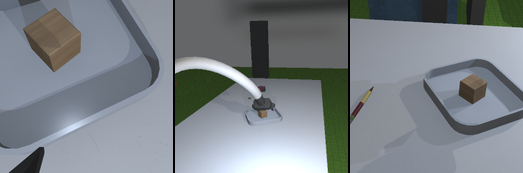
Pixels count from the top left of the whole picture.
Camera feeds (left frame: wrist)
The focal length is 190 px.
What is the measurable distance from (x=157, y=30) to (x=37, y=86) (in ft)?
0.58

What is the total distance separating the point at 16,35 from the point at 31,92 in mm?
77

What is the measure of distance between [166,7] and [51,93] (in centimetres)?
20.6

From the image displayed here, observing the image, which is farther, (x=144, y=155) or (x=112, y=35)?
(x=112, y=35)

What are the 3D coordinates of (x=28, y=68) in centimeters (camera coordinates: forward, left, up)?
(22.3, 6.8, 2.1)

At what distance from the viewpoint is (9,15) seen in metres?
0.25

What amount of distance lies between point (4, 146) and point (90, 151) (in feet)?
0.28

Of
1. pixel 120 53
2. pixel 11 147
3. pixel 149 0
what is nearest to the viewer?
pixel 11 147

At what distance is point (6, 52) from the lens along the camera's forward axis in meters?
0.23

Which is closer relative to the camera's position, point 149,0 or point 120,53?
point 120,53

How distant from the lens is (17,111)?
8.09 inches

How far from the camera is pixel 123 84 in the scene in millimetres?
221

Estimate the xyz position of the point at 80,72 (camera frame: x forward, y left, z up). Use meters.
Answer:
(0.224, 0.007, 0.017)

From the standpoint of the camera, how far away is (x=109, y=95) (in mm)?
216

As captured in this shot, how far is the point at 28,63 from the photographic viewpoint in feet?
0.74

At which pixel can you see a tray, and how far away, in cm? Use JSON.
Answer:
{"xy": [68, 92], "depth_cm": 21.5}

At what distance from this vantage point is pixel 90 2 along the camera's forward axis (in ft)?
0.85

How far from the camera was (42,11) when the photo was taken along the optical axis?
251mm

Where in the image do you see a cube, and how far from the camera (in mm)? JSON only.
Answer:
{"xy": [53, 39], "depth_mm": 189}
